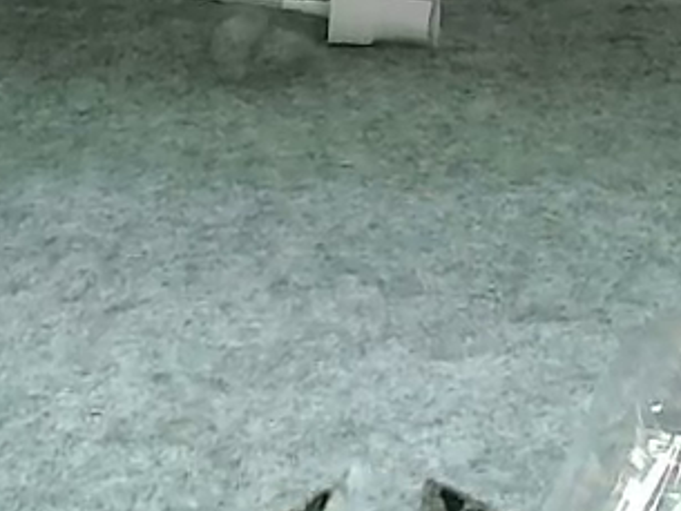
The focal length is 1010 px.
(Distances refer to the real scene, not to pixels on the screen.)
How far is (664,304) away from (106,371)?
15.5 centimetres

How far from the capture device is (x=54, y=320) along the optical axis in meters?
0.278

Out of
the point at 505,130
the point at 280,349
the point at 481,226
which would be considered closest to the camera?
the point at 280,349

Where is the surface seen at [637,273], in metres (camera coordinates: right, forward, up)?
(0.087, 0.292, -0.005)

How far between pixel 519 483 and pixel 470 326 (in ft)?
0.176

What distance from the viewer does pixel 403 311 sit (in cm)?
28.0

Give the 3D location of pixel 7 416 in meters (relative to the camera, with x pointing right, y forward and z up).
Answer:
(-0.082, 0.252, -0.040)

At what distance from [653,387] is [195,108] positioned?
7.19 inches

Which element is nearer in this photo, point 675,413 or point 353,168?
point 675,413

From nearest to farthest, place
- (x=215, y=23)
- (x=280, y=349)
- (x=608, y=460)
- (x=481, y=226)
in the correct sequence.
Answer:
(x=608, y=460) → (x=280, y=349) → (x=481, y=226) → (x=215, y=23)

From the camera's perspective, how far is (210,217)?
311mm

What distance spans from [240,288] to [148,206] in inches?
1.87

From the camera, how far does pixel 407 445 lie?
0.803 ft

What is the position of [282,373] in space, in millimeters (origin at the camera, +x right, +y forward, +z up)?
(-15, 263, -31)

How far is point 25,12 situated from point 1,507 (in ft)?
0.748

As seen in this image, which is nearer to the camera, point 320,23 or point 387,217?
point 387,217

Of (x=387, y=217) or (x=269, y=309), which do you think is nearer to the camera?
(x=269, y=309)

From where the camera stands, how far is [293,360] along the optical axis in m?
0.266

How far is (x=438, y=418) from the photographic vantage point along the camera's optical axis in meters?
0.251

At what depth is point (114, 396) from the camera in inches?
10.12

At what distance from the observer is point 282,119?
0.350m

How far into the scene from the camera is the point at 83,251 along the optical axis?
29.9 centimetres

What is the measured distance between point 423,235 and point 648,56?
0.138m
